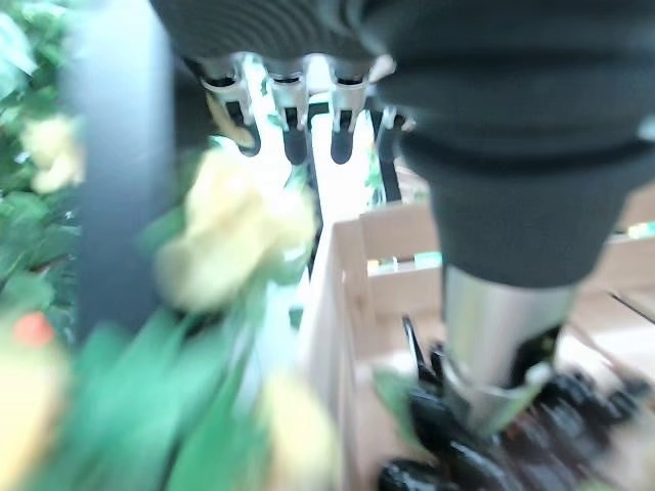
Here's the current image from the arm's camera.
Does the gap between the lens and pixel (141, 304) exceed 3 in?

Yes.

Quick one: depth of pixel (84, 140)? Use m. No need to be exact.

Roughly 0.11 m.

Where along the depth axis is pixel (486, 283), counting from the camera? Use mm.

Roughly 93 mm.

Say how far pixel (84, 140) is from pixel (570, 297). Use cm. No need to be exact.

Roughly 17 cm.

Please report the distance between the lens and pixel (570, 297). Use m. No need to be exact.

Roughly 0.11 m.

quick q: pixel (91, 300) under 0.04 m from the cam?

No.

